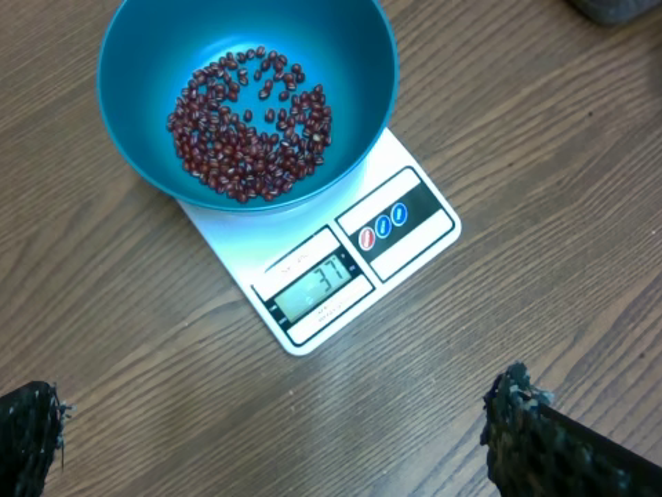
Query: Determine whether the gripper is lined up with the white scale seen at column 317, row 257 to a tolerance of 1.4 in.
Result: no
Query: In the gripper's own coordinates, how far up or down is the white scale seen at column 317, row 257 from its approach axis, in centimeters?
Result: Go 6.8 cm down.
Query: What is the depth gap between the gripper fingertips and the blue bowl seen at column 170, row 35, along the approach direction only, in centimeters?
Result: 25.0 cm from the fingertips.
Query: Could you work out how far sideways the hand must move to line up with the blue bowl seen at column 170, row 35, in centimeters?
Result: Close to 7.0 cm to the left.
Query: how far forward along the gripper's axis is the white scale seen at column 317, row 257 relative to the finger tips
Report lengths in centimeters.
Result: 20.3 cm more.
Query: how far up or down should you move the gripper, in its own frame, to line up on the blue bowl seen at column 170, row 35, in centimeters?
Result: Go 6.9 cm up.
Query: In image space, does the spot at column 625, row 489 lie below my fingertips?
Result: Yes.
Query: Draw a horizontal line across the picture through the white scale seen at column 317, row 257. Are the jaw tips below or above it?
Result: In the picture, the jaw tips are below the white scale seen at column 317, row 257.
